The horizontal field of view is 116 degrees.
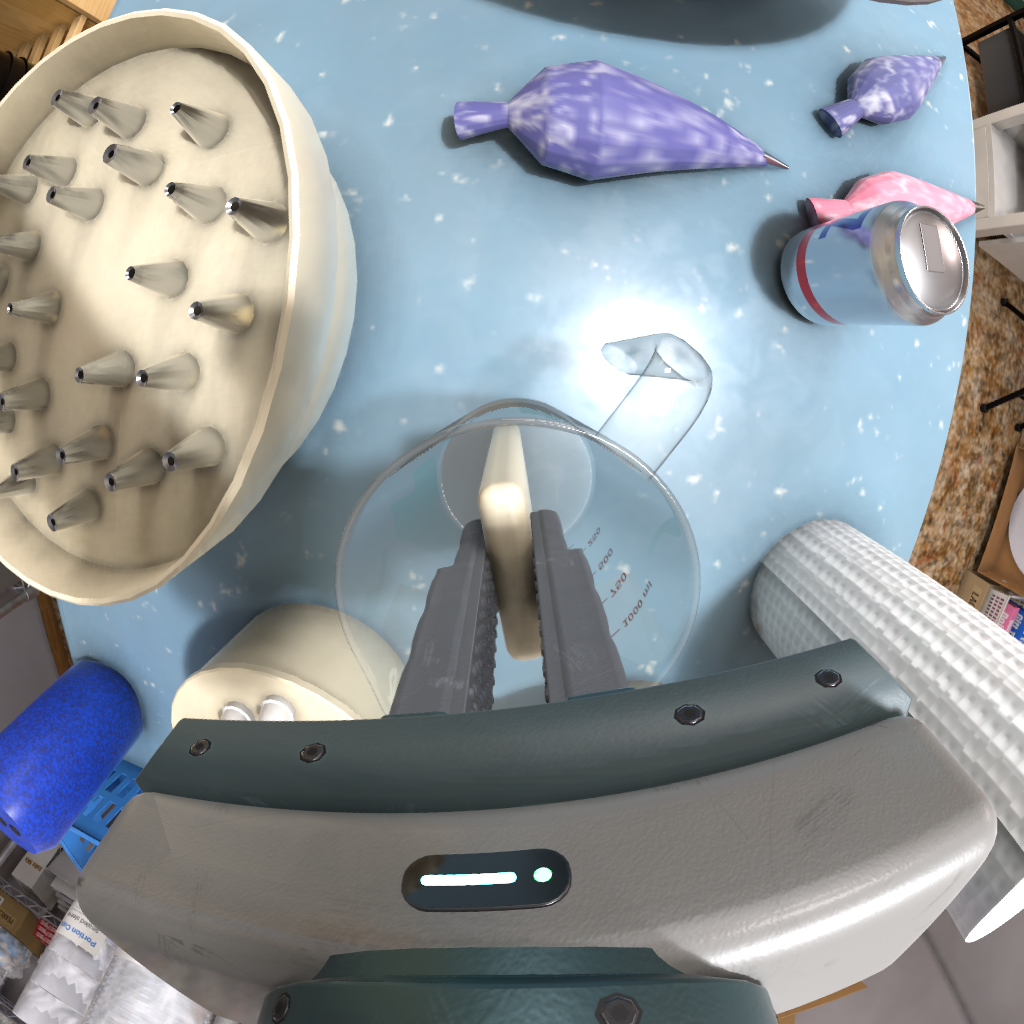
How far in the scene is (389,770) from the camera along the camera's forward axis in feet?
0.21

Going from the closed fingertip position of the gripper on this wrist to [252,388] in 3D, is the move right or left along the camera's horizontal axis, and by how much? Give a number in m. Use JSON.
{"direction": "left", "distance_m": 0.114}

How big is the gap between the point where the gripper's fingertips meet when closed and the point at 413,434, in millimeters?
135

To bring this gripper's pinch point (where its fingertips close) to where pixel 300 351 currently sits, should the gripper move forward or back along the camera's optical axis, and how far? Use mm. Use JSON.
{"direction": "back", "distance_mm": 40}

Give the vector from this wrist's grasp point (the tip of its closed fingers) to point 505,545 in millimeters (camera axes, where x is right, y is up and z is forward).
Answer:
(-3, 1, -41)

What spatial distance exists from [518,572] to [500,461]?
0.05 meters

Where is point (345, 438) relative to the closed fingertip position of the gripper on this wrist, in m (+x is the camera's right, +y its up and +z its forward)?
(-0.109, 0.060, 0.104)

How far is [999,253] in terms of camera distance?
85.6 cm

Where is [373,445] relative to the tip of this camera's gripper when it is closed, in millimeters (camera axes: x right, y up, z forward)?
(-90, 55, 105)

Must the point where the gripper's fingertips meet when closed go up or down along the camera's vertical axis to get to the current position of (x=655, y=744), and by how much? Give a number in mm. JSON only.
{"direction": "down", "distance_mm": 20}

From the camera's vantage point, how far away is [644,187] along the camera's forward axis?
0.854 feet

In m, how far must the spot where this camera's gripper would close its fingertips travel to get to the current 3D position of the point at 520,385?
0.13

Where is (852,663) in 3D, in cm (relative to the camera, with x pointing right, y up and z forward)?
(5.6, -2.5, 6.7)

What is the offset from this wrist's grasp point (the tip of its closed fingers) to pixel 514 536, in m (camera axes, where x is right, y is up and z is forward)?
(0.000, 0.004, -0.042)

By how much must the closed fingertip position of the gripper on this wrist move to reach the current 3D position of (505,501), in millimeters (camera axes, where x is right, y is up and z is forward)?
(-3, 16, -46)

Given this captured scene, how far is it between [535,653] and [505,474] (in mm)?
66

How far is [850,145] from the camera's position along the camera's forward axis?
0.24 metres

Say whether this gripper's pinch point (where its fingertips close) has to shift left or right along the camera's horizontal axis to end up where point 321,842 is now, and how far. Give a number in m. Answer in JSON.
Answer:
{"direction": "left", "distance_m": 0.025}

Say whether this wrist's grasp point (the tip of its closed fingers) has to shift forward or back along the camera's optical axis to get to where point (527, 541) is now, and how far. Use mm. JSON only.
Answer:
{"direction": "back", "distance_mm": 39}
